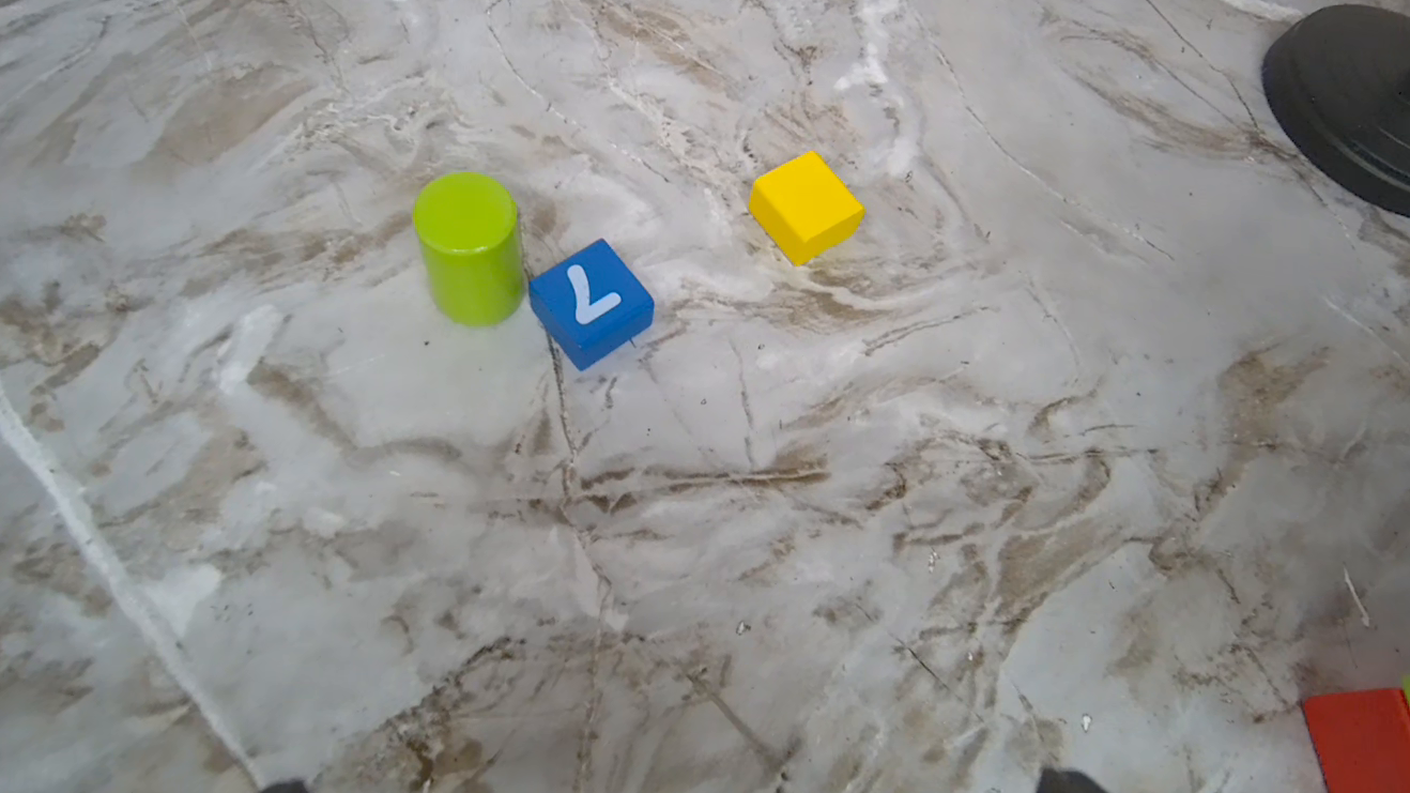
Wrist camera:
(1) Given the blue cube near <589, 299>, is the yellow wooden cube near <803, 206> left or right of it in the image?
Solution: Right.
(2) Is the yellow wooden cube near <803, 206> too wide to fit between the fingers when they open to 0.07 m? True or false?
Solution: False.
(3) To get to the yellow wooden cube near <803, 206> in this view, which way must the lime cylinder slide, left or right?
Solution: Right.
